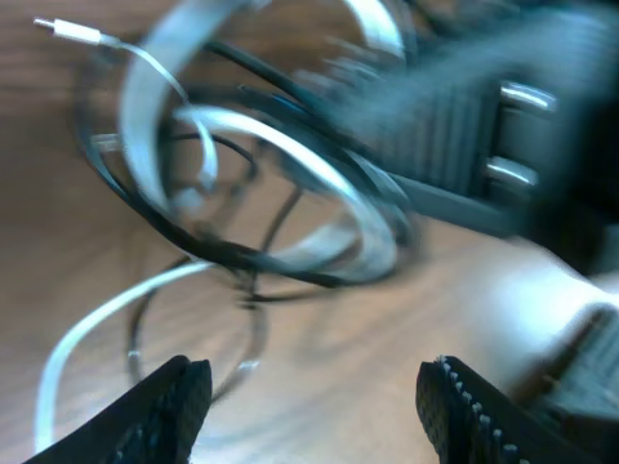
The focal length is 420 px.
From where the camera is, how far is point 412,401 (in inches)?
13.37

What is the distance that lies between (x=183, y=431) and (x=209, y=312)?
199 millimetres

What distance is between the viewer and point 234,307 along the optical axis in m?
0.291

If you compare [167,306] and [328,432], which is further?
[328,432]

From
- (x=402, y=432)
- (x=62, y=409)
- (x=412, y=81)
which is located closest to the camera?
(x=412, y=81)

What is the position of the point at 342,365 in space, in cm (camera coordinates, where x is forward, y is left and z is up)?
(31.9, -2.5, -10.2)

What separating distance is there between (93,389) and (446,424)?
0.225 meters

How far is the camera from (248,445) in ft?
0.899

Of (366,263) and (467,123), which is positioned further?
(366,263)

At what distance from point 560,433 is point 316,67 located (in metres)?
0.374

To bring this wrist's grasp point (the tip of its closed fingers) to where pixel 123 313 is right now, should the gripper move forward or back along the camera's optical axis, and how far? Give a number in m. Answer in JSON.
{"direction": "forward", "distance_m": 0.163}

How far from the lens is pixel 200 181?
0.984 feet

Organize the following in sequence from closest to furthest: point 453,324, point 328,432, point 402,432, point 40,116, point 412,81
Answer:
1. point 412,81
2. point 40,116
3. point 328,432
4. point 402,432
5. point 453,324

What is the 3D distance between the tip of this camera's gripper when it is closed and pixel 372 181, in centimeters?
5.4

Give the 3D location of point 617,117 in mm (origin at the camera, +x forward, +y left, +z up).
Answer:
(101, -76, 28)

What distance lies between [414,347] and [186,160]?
0.778 ft

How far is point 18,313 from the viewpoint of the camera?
0.768 ft

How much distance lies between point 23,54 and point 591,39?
1.005 ft

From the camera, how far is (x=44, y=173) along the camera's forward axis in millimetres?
256

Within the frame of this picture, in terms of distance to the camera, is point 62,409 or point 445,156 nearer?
point 445,156

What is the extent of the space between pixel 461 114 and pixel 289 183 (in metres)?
0.235

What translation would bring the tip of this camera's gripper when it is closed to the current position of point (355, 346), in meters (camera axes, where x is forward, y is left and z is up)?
(0.232, -0.035, -0.055)

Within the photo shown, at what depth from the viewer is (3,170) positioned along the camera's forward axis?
9.69 inches

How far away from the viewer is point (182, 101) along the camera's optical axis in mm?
307

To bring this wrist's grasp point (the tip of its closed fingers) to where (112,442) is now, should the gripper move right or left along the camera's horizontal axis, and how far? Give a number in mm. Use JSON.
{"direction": "left", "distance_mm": 29}

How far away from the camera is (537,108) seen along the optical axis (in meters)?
0.101

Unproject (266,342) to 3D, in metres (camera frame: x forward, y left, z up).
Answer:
(0.296, 0.030, -0.078)
